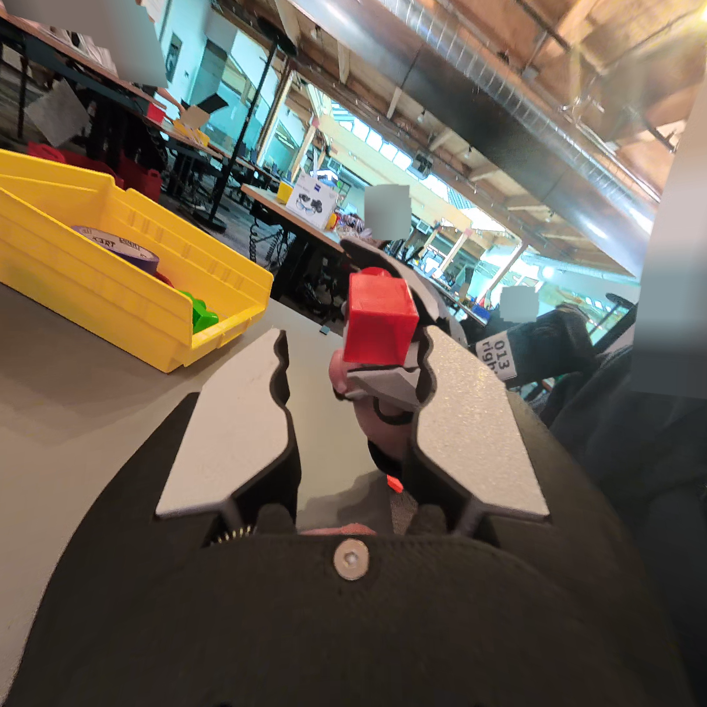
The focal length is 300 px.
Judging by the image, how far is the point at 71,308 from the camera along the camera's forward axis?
304 mm

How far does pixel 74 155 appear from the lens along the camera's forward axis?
6.827 feet

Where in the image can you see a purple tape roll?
(118, 244)

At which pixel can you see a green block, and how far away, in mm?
(203,315), 392 mm

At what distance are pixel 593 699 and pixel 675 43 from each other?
448.9cm

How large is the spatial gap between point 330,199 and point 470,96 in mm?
2943

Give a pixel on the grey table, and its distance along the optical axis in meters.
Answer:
(76, 401), 0.249 meters

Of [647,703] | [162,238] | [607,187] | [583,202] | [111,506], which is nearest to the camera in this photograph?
[647,703]

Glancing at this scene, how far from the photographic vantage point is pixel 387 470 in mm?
307

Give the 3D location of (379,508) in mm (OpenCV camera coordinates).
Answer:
(29, 173, 332)

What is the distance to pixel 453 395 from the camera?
88 mm

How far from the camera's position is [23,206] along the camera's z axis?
261 mm

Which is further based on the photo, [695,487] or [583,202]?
[583,202]

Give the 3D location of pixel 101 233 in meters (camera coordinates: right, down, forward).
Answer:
(-0.349, -0.166, 0.410)

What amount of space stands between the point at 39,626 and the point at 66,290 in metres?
0.36

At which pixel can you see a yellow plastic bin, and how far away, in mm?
[134, 313], 294 mm

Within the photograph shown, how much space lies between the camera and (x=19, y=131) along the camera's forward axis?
8.113 ft

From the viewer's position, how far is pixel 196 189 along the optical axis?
3677 mm

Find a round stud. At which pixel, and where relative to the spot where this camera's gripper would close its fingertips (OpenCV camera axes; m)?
[375,271], offset (0.012, -0.037, 0.028)

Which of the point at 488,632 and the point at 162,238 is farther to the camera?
the point at 162,238

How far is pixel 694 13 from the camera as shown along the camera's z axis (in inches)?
88.40

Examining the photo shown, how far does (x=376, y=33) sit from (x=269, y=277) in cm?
427.3
